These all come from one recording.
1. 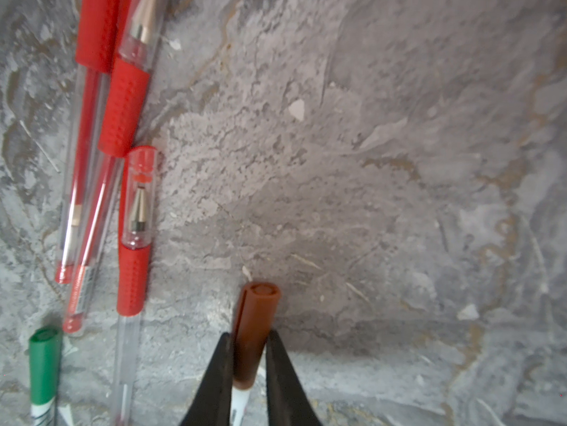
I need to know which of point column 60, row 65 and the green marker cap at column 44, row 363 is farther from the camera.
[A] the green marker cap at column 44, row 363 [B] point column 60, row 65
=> A
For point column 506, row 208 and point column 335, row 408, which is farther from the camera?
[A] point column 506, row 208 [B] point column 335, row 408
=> B
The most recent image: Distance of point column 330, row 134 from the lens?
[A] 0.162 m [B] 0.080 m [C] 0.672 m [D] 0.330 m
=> B
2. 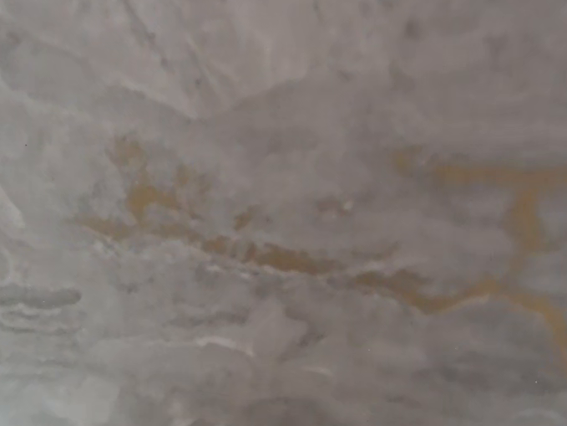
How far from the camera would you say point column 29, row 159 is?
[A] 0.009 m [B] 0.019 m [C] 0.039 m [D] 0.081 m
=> D
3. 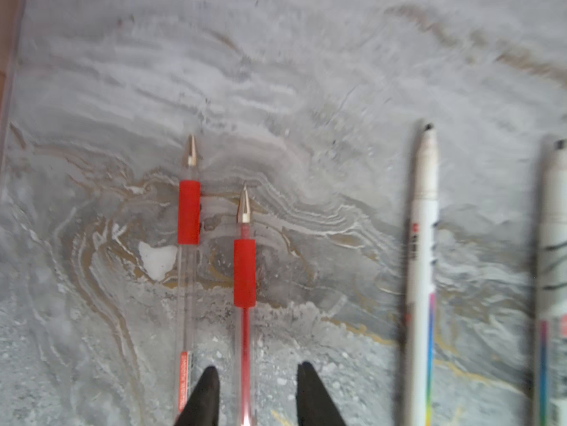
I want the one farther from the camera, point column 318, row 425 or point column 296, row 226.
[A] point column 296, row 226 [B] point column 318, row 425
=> A
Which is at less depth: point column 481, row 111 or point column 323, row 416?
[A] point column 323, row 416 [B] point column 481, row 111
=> A
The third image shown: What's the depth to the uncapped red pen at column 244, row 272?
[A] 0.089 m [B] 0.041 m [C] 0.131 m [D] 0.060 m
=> C
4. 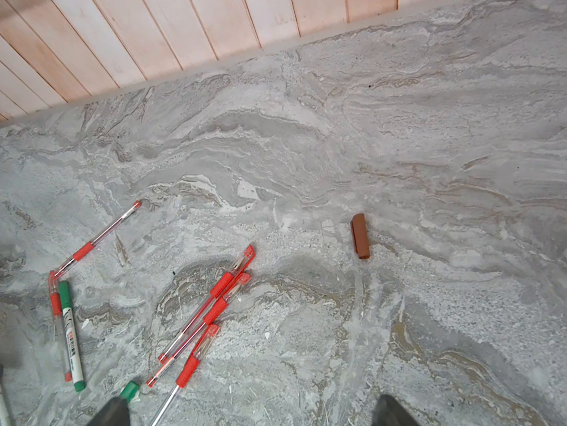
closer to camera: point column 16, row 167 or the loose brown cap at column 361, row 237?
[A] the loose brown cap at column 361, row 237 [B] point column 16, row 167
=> A
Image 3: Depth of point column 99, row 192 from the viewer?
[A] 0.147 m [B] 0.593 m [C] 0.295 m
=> A
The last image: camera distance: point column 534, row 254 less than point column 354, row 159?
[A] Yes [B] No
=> A
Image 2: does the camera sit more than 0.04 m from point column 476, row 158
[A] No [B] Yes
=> B
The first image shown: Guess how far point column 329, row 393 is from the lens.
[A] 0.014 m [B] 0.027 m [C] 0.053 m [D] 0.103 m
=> D
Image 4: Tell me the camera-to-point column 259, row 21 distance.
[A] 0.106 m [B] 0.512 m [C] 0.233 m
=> B
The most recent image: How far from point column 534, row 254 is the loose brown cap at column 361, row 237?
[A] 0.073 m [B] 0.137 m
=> B
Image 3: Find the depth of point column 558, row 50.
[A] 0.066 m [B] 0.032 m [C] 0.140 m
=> C
